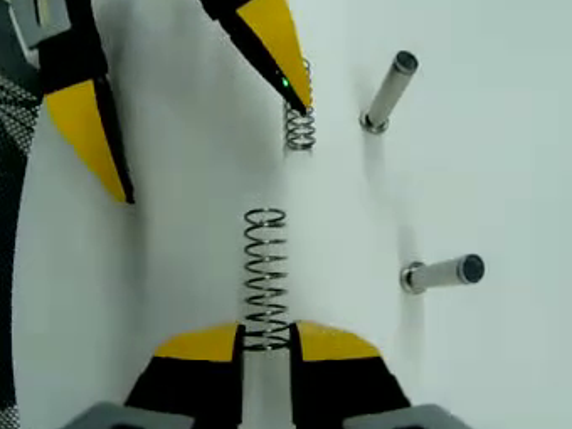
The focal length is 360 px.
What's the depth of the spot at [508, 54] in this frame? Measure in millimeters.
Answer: 214 mm
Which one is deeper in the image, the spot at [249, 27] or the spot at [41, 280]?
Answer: The spot at [41, 280]
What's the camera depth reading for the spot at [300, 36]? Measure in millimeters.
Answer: 205 mm
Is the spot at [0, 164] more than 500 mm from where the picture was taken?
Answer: No
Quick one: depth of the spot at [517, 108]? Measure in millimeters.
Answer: 203 mm
